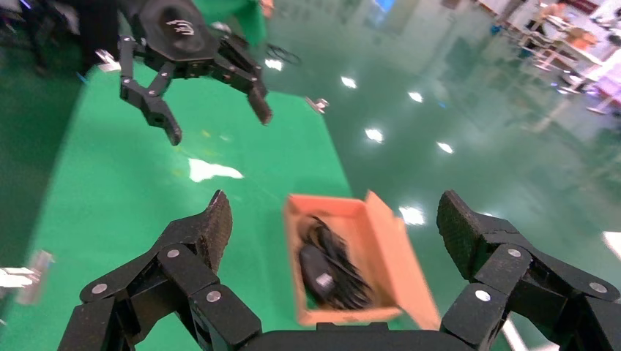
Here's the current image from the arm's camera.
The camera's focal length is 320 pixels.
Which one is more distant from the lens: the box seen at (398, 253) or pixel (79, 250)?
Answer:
The box seen at (398, 253), by depth.
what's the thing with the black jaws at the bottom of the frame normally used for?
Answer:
Gripping and picking up objects
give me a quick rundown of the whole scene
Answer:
A wrist-style camera view looks past black gripper fingers at a bright green surface, with an open orange-brown box holding a black cable and a dark adapter-like block. Another black gripper is visible at the upper left. Behind is a shiny green floor with ceiling light reflections and blurry tables and clutter at the upper right.
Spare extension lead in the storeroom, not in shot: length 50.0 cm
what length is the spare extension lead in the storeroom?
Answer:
The spare extension lead is 50.0 cm long.
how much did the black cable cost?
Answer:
Can't tell from a photo
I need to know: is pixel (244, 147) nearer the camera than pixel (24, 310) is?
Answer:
No.
